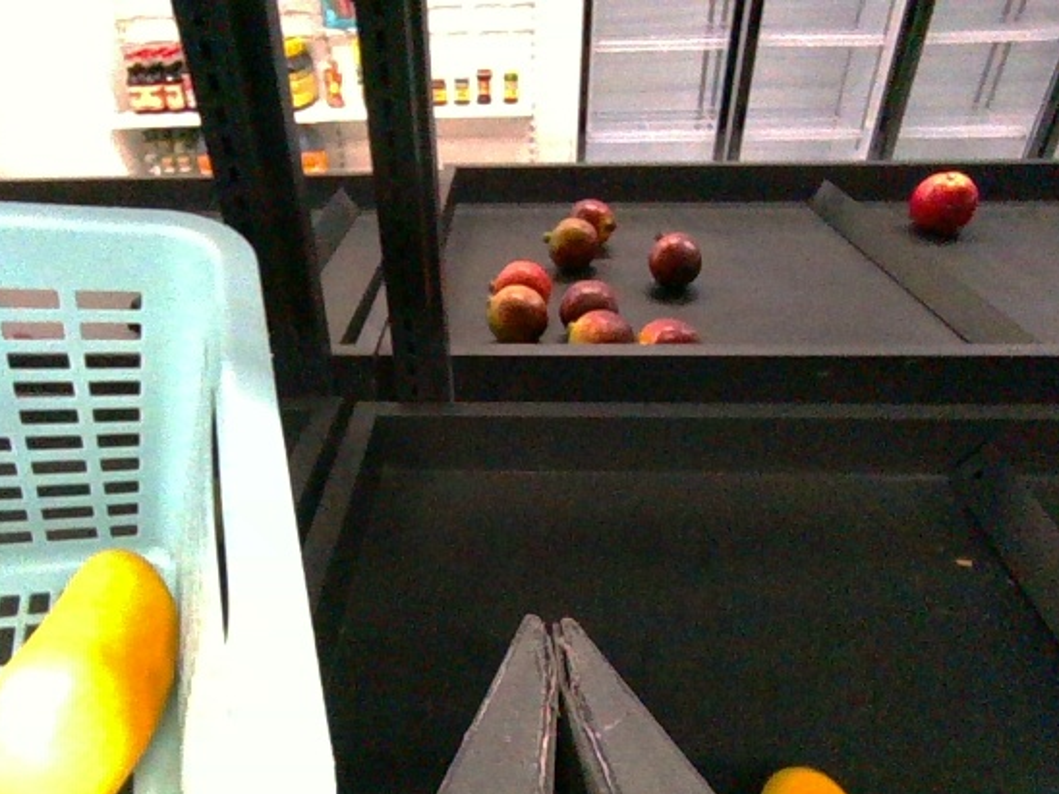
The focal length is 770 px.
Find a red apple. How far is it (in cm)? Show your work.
Position in the image: (944, 199)
Endpoints: (921, 182), (965, 225)
Span in pixels = √((965 - 921)² + (225 - 182)²) = 62 px
Physical span ≈ 9.6 cm
Distance from the camera = focal length · physical span / span in pixels = 770 · 9.6 / 62 = 119.2 cm
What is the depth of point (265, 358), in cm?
26.9
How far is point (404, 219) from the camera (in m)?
0.722
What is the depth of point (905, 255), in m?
1.103
